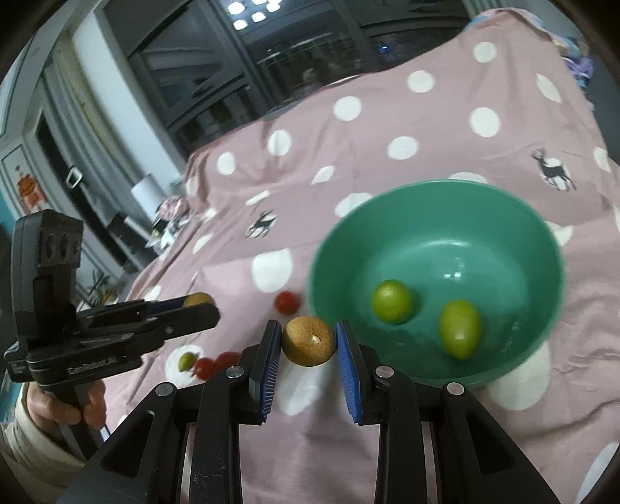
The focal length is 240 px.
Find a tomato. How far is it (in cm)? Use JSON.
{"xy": [287, 303], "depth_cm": 27.2}
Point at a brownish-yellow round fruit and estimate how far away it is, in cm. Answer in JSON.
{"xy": [309, 342], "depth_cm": 10.8}
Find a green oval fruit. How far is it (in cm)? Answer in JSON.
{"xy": [459, 319], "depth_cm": 15.2}
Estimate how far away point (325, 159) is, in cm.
55.2
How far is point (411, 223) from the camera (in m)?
0.244
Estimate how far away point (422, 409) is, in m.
0.060
